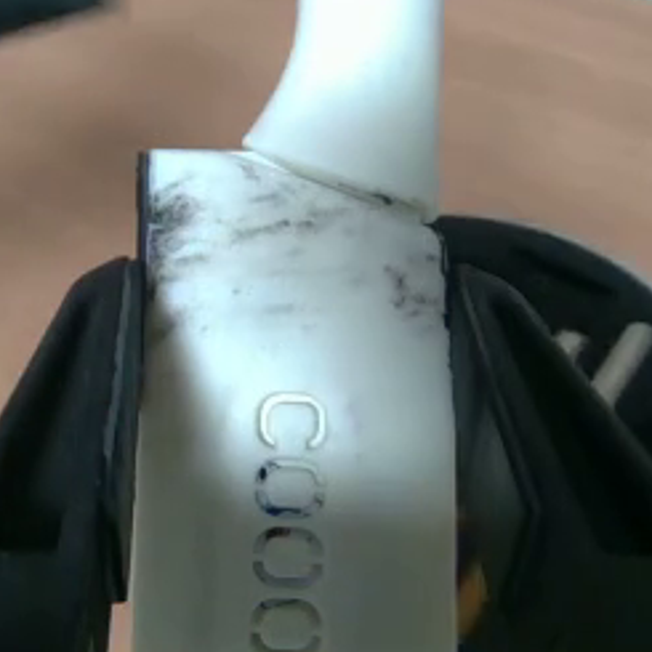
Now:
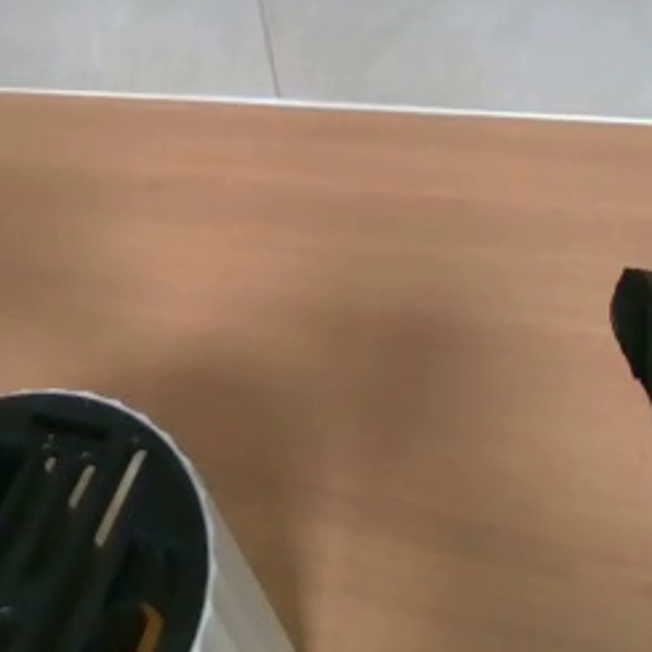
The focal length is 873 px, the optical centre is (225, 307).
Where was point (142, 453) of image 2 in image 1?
[647, 327]
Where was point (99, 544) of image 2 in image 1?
[597, 413]
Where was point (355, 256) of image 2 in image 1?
out of view
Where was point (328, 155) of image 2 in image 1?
out of view
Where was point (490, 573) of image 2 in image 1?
out of view
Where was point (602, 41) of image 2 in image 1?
out of view
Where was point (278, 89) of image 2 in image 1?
out of view
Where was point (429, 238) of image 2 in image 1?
out of view
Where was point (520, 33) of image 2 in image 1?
out of view
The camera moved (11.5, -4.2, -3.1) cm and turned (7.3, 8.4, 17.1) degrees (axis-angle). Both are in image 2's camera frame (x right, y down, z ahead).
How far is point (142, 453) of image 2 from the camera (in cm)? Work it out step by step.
Same point in image 1: (647, 327)
Lens distortion: small
Corrected for the turn = (647, 327) rotated by (-7.3, -8.4, -17.1) degrees = (505, 333)
Parallax in x = 505 − 142 = 363 px
Pixels from centre = 505 − 225 = 280 px
Depth = (focal length × move right − pixels from centre × move ahead) ÷ parallax = (873 × 11.5 − 280 × (-3.1)) ÷ 363 = (10039.5 − (-868)) ÷ 363 = 10907.5 ÷ 363 = 30.0 cm
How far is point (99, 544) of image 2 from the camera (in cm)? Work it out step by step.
Same point in image 1: (597, 413)
Lens distortion: small
Corrected for the turn = (597, 413) rotated by (-7.3, -8.4, -17.1) degrees = (490, 426)
Parallax in x = 490 − 99 = 391 px
Pixels from centre = 490 − 225 = 265 px
Depth = (focal length × move right − pixels from centre × move ahead) ÷ parallax = (873 × 11.5 − 265 × (-3.1)) ÷ 391 = (10039.5 − (-821.5)) ÷ 391 = 10861 ÷ 391 = 27.8 cm
